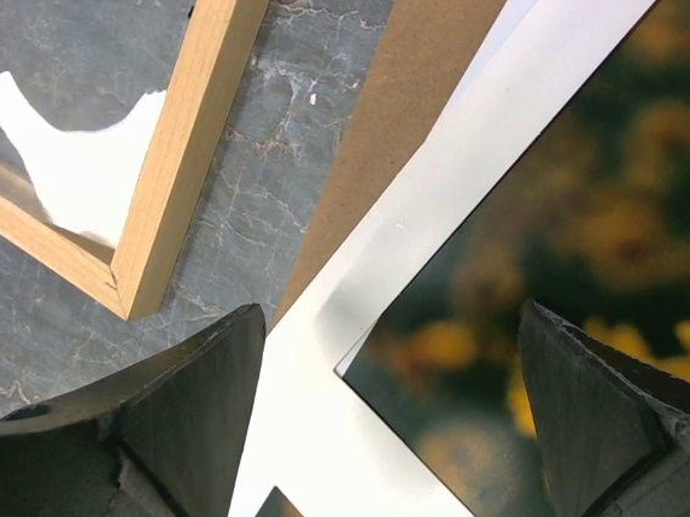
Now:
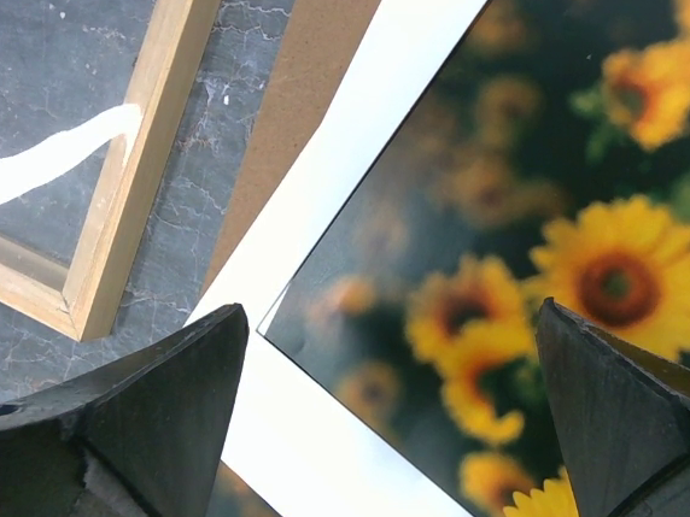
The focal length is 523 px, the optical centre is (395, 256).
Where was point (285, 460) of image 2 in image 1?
[357, 512]
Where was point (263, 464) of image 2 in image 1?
[333, 511]
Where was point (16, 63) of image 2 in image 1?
[84, 38]
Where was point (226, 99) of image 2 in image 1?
[312, 98]
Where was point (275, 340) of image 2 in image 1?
[354, 383]
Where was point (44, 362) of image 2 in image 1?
[110, 365]
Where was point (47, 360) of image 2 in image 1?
[113, 364]
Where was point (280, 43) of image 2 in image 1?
[381, 35]
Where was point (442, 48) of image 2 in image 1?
[589, 56]
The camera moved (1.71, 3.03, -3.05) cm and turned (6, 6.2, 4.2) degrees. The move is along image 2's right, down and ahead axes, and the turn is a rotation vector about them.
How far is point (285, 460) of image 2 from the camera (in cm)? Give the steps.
Same point in image 1: (357, 512)
Lens distortion: small
Corrected for the turn = (357, 512) rotated by (-6, -6.2, -4.2) degrees = (318, 592)
Shift in y = 592 − 460 = 132 px
Pixels from centre = 592 − 256 = 336 px
Depth = (focal length × move down − pixels from centre × move ahead) ÷ shift = (523 × 3.03 − 336 × (-3.05)) ÷ 132 = (1584.69 − (-1024.8)) ÷ 132 = 2609.49 ÷ 132 = 19.8 cm
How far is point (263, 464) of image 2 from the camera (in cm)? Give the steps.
Same point in image 1: (333, 511)
Lens distortion: small
Corrected for the turn = (333, 511) rotated by (-6, -6.2, -4.2) degrees = (292, 595)
Shift in y = 595 − 464 = 131 px
Pixels from centre = 595 − 256 = 339 px
Depth = (focal length × move down − pixels from centre × move ahead) ÷ shift = (523 × 3.03 − 339 × (-3.05)) ÷ 131 = (1584.69 − (-1033.95)) ÷ 131 = 2618.64 ÷ 131 = 20.0 cm
